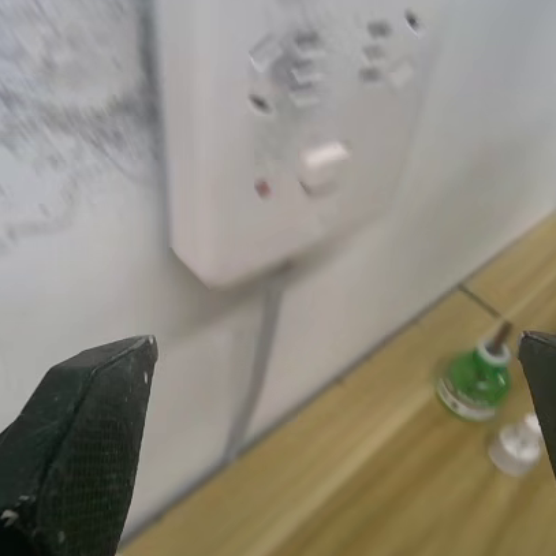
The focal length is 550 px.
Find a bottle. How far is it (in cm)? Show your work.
Pixel: (476, 381)
Edges: (451, 410), (509, 352)
Size in the image = √((509 − 451)² + (410 − 352)²) = 82 px
Real size ≈ 5.6 cm
Depth = focal length × real size ÷ size in the image = 550 × 5.6 ÷ 82 = 37.6 cm
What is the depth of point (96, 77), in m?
0.135
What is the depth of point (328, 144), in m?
0.164
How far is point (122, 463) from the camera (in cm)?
7.9
